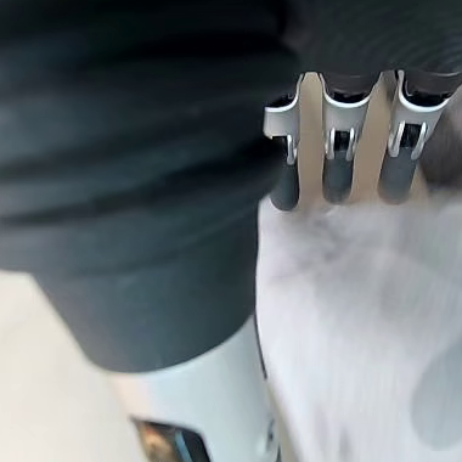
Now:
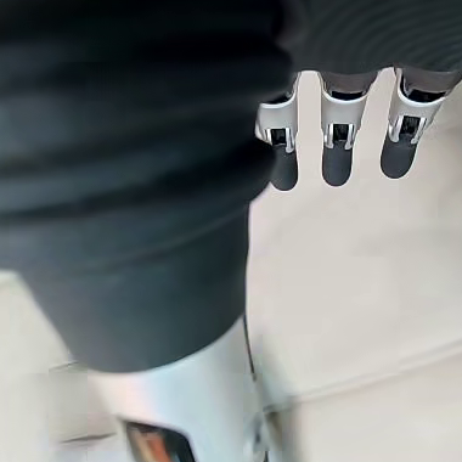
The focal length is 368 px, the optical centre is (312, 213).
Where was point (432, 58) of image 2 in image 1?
on the gripper
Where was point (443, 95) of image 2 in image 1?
on the gripper
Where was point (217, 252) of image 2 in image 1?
on the gripper
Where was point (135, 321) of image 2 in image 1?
on the gripper
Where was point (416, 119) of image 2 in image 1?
on the gripper
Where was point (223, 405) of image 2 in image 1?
on the gripper
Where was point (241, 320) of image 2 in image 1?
on the gripper
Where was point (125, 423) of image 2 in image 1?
on the gripper
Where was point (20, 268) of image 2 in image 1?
on the gripper
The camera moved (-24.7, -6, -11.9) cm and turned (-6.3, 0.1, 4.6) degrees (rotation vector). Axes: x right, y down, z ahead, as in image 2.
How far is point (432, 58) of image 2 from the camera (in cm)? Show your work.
Match in image 1: it moves with the camera, so can't triangulate
Depth ≈ 8.5 cm
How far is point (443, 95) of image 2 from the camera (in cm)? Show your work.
Match in image 1: it moves with the camera, so can't triangulate
Depth ≈ 13.0 cm
